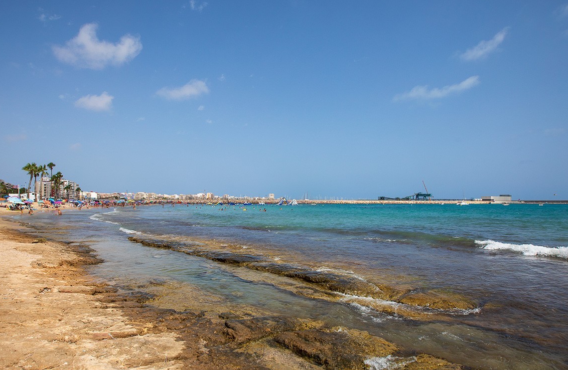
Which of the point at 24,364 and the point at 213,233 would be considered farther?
the point at 213,233

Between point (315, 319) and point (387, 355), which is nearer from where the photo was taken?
point (387, 355)

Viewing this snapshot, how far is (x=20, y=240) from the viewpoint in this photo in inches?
701

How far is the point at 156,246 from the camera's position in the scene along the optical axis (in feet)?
58.9

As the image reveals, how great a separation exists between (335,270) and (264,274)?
9.36 feet

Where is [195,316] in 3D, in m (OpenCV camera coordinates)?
(-1.94, 2.91, 6.61)

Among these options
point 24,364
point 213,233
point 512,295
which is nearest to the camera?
point 24,364

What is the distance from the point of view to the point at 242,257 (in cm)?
1444

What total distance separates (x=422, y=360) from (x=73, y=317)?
6653mm

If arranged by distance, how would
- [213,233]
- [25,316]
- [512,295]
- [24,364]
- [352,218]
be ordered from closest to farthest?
[24,364]
[25,316]
[512,295]
[213,233]
[352,218]

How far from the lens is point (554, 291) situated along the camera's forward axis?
373 inches

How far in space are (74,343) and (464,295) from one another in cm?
962

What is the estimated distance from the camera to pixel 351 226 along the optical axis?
114 ft

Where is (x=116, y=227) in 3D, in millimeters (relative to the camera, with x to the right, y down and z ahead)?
(-17118, 4424, 31443)

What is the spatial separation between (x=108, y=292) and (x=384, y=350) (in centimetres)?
728

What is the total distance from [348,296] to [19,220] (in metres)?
45.2

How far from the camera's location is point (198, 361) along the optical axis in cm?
458

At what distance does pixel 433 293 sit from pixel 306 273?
435 cm

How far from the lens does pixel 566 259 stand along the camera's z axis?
15.2m

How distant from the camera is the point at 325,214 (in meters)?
71.4

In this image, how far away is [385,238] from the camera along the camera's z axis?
2348 centimetres

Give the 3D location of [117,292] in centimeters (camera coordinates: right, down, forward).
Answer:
(-461, 301, 848)

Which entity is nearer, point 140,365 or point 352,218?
point 140,365
